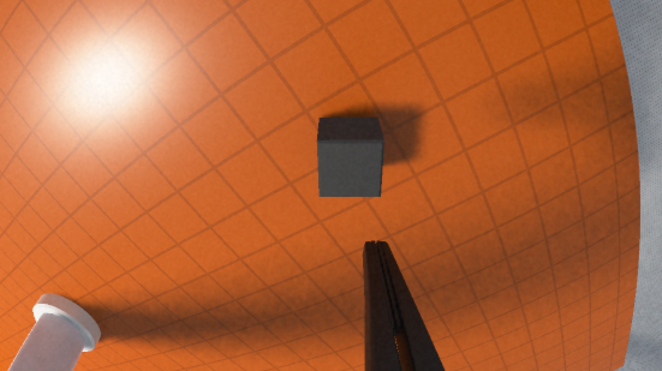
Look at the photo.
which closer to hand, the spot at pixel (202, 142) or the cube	the cube
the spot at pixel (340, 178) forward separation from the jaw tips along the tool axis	6.9cm
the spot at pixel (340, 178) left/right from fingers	0.4cm to the left
